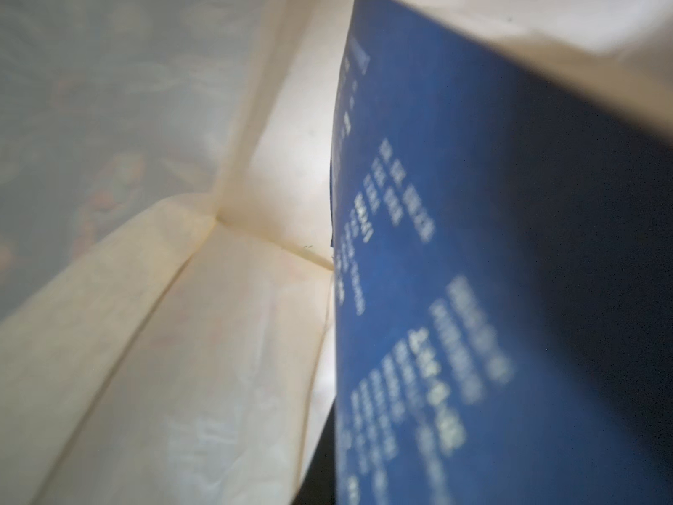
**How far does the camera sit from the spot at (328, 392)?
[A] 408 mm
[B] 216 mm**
B

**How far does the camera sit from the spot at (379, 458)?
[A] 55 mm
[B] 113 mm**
A

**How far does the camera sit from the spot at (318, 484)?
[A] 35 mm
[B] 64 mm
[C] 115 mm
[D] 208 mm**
B

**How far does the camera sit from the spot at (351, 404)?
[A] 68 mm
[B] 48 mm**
A

